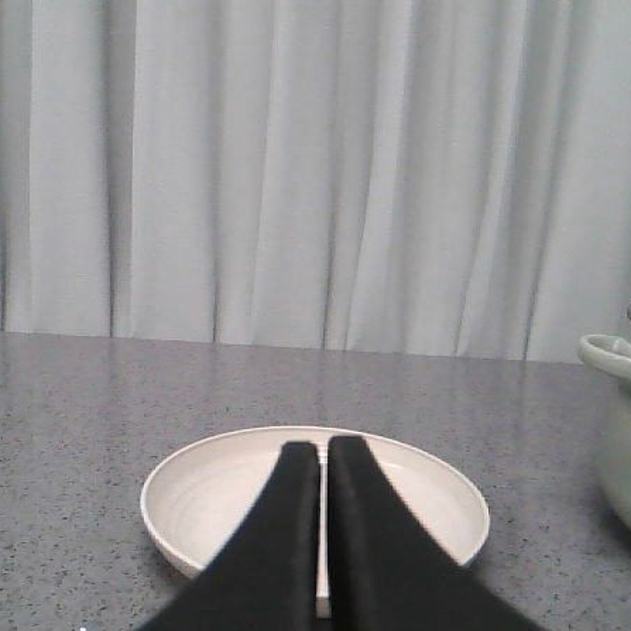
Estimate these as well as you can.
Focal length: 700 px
with the cream plate at [199, 494] stationary, does the gripper need to move left to line up with it? Reply YES or NO.
Answer:
YES
Does a 10 cm forward stroke of the gripper leave the fingertips short of the cream plate at [199, 494]? Reply YES or NO.
Answer:
YES
